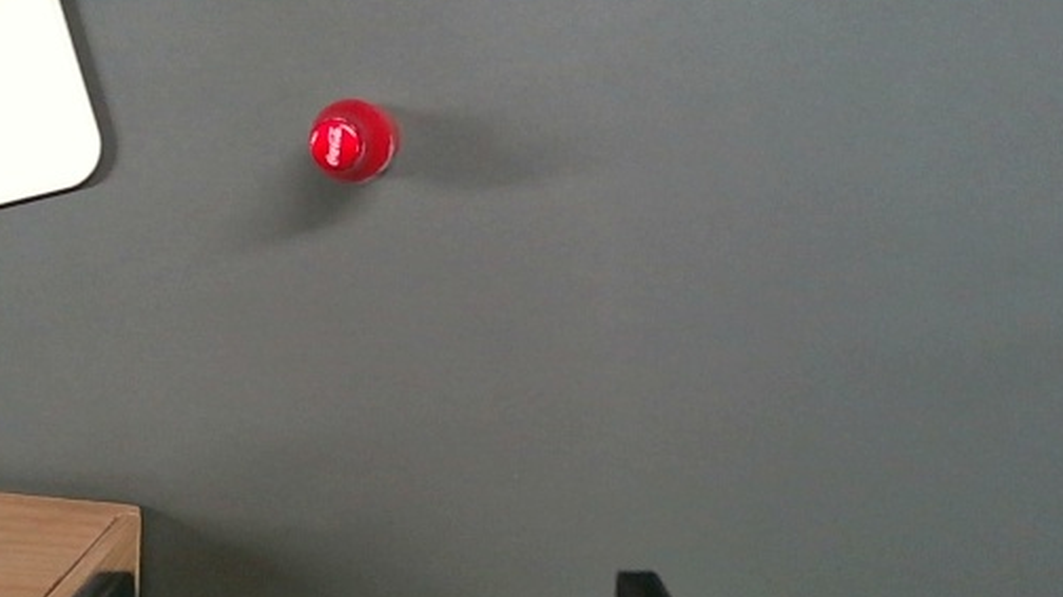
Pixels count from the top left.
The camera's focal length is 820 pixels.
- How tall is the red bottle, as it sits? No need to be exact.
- 19 cm
